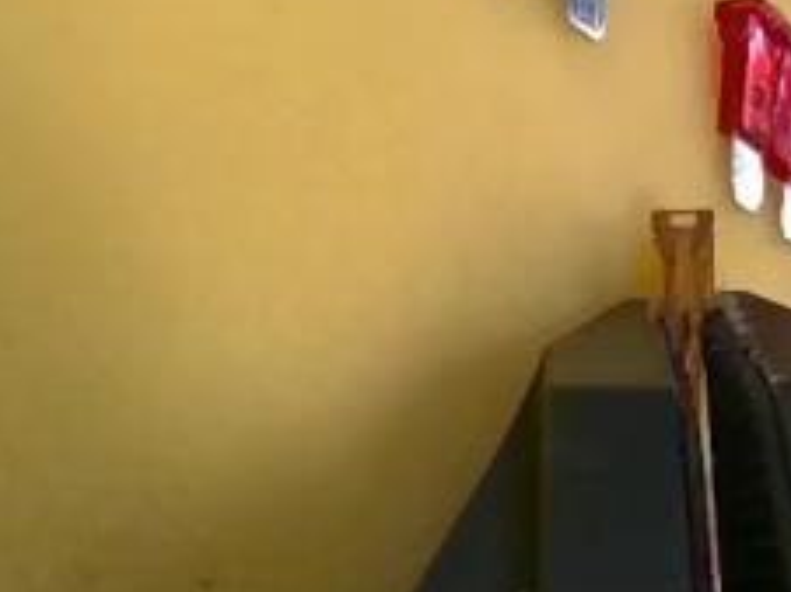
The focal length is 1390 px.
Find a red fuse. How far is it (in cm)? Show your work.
Position in the image: (775, 78)
Opposite edges: (777, 14), (784, 234)
Apparent span = √((784 − 777)² + (234 − 14)²) = 220 px
Actual span ≈ 2.1 cm
Distance = focal length × actual span / apparent span = 1390 × 2.1 / 220 = 13.3 cm
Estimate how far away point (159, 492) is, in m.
0.070
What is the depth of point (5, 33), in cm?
6.8
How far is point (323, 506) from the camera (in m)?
0.077
